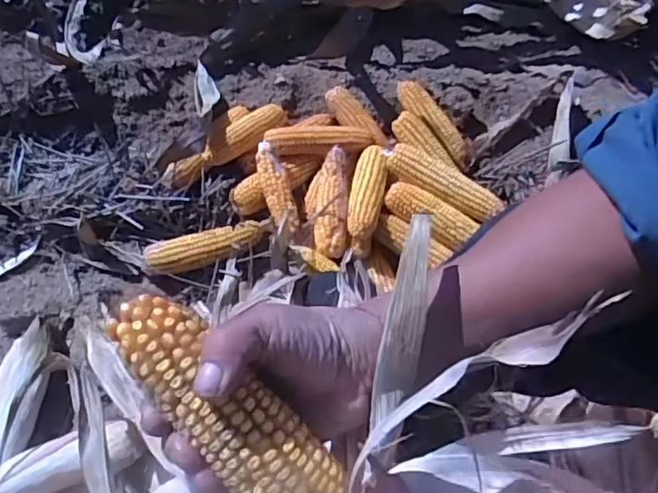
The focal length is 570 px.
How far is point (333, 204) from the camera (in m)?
0.842
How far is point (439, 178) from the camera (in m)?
0.835
